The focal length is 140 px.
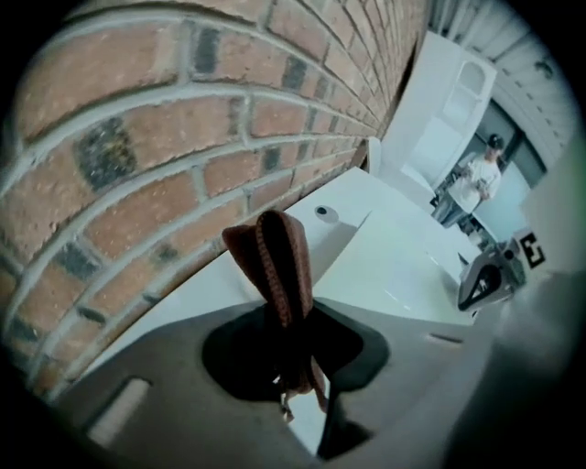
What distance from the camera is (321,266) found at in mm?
221

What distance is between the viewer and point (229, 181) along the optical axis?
152 mm

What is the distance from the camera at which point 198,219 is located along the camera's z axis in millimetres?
143

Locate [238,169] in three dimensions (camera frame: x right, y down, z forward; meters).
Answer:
(-0.065, -0.076, 0.152)

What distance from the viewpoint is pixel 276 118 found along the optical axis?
0.144 meters

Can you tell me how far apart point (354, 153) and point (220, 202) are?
2.327 feet

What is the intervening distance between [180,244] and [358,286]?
0.211 metres

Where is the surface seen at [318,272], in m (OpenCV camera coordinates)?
(0.040, 0.063, 0.212)

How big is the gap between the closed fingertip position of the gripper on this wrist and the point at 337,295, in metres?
0.044

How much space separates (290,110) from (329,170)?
1.048 feet

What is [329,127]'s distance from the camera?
258 mm

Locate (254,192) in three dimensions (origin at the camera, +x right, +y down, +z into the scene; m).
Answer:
(-0.059, -0.061, 0.202)

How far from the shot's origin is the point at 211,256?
199 mm

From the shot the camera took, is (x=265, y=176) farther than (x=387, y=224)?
No

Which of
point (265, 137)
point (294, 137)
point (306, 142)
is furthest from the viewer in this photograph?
point (306, 142)

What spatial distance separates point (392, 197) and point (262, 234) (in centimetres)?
60.2

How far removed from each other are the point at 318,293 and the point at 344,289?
32 millimetres

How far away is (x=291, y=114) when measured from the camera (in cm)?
15.7

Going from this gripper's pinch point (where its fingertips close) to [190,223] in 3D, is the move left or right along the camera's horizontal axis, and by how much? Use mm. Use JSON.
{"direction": "left", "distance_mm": 123}

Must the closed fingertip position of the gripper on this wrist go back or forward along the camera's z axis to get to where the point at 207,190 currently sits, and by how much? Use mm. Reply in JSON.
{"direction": "forward", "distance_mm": 22}

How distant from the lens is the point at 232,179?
0.154 meters

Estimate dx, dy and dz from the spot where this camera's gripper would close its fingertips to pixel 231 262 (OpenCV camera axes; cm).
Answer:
(-9.9, -0.9, 8.4)

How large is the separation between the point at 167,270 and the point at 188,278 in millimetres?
45

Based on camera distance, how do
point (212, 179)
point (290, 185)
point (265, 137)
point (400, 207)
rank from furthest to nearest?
point (400, 207), point (290, 185), point (265, 137), point (212, 179)

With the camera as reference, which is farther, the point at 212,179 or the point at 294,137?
the point at 294,137

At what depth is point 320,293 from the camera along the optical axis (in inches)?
5.06

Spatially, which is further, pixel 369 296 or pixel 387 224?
pixel 387 224
